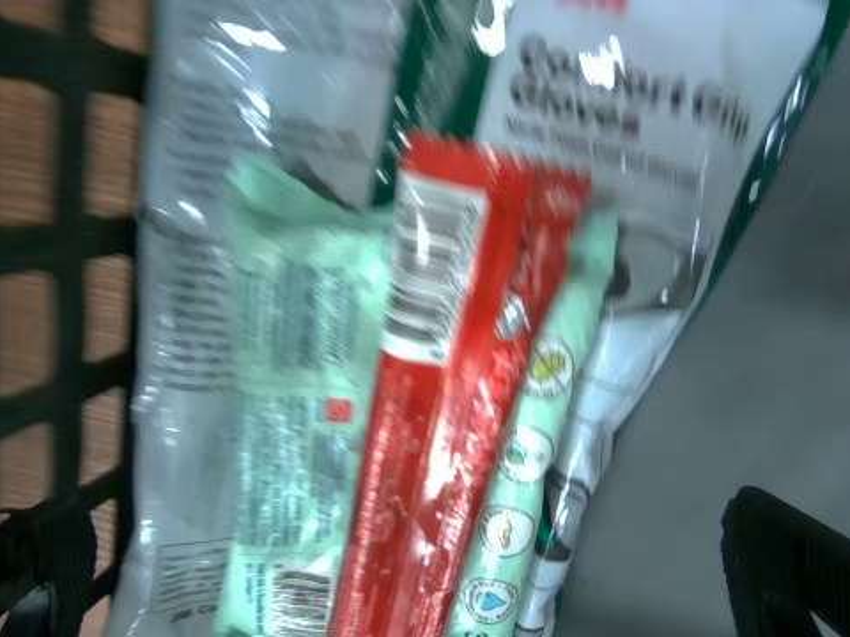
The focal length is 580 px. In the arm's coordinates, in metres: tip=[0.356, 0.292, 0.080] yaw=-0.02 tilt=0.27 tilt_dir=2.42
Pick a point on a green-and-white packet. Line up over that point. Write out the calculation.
Green-and-white packet: at (498, 563)
Spot straight below the gripper: (438, 466)
Gap right in the picture ≈ 0.013 m
Gap up in the picture ≈ -0.026 m
Picture right, in the arm's axes = (cos(yaw), sin(yaw)) = (cos(-0.02), sin(-0.02)) = (1.000, -0.020)
Picture up, in the arm's axes = (-sin(yaw), cos(yaw)) = (0.020, 1.000)
Move = gap right × picture right + gap up × picture up = 0.013 × (1.000, -0.020) + (-0.026) × (0.020, 1.000) = (0.012, -0.026) m
Goal = tip + move = (0.356, 0.292) + (0.012, -0.026) = (0.368, 0.266) m
Length of the move = √(0.012² + (-0.026)²) = 0.029 m
Already lined up (within 0.02 m)? 0.029 ≥ 0.02, so no
